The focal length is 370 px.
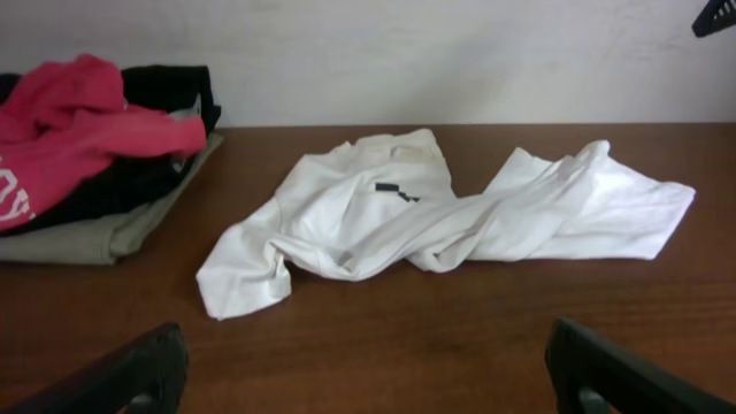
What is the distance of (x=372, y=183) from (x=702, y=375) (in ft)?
0.997

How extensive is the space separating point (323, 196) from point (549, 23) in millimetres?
466

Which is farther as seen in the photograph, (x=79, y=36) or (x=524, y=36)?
(x=524, y=36)

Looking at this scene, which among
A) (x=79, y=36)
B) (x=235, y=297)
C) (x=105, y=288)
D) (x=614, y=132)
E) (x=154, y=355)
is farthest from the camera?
(x=614, y=132)

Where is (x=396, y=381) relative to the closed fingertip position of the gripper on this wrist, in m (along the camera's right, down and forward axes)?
(0.019, 0.083, 0.155)

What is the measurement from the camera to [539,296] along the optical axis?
321 mm

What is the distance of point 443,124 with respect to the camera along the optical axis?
63.7cm

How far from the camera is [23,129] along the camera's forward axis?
0.385 m

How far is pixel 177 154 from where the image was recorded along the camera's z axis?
0.382 meters

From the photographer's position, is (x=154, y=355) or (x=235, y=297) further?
(x=235, y=297)

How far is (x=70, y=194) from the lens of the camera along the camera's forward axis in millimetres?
333

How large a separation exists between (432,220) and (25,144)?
0.393 m

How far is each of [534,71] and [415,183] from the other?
34.9 cm

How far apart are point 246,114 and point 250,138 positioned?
0.053 meters

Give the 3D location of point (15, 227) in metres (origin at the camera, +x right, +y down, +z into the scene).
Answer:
(-0.303, 0.016, 0.317)

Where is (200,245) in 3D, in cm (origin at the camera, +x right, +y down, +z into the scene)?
(-16.1, 3.6, 35.4)

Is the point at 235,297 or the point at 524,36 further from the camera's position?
the point at 524,36

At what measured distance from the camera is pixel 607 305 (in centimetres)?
31.6

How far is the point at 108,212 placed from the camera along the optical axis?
33.7 centimetres

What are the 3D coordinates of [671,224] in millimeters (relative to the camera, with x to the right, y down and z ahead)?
(333, 18, 408)

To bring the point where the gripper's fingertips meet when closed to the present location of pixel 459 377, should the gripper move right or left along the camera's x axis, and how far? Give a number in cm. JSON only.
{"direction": "right", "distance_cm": 6.3}

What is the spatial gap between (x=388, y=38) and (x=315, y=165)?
0.244 m

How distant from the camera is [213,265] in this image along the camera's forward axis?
281 mm

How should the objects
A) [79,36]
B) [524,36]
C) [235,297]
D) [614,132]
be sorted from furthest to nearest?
[614,132]
[524,36]
[79,36]
[235,297]

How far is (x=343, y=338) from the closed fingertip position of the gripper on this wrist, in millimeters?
192

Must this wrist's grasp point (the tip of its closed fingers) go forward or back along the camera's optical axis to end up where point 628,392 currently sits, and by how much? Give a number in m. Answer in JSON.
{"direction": "back", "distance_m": 0.029}

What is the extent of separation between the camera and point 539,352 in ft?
0.898
